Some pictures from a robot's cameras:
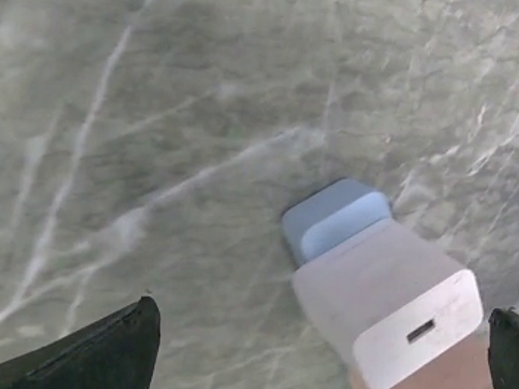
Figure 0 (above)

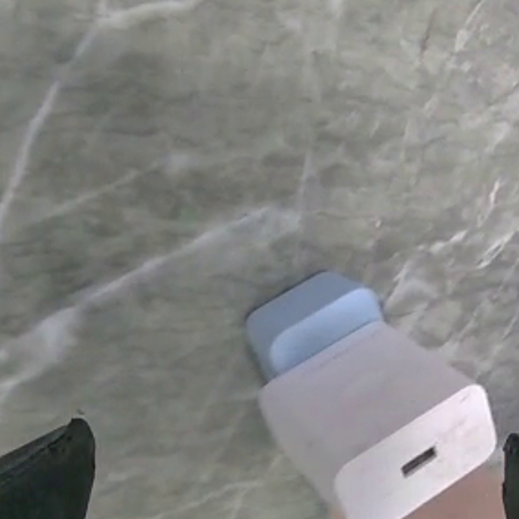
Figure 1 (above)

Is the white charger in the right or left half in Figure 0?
right

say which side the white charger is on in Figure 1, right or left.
right

